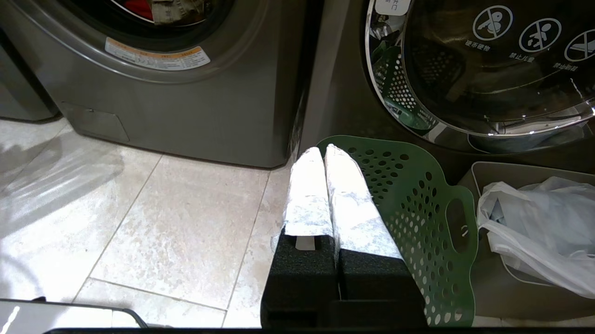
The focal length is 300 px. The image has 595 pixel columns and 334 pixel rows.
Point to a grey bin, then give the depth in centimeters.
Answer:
(492, 174), 69.0 centimeters

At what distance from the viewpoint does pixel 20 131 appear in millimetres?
926

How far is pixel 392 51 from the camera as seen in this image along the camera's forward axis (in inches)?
20.81

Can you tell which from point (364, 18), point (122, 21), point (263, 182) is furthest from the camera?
point (263, 182)

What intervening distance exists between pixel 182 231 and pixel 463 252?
2.156 ft

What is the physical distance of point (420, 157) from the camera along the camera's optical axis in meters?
0.655

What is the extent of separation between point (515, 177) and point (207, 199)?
792 mm

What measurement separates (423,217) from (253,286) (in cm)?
43.3

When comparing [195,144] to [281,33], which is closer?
[281,33]

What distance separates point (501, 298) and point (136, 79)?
3.192 feet

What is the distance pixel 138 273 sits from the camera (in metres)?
0.722

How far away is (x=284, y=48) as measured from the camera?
614 mm

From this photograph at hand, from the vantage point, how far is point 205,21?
626 mm

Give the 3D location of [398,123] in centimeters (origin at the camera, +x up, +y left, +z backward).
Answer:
(9.7, -21.7, -65.4)

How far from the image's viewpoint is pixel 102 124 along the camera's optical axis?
860 mm

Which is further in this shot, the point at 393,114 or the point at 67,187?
the point at 67,187

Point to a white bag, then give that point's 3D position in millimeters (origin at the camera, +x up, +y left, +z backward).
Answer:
[534,222], at (-103, -442, -556)

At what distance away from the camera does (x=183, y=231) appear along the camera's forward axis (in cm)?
79.9

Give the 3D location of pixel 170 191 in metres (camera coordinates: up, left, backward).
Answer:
(-0.068, 0.366, -0.863)
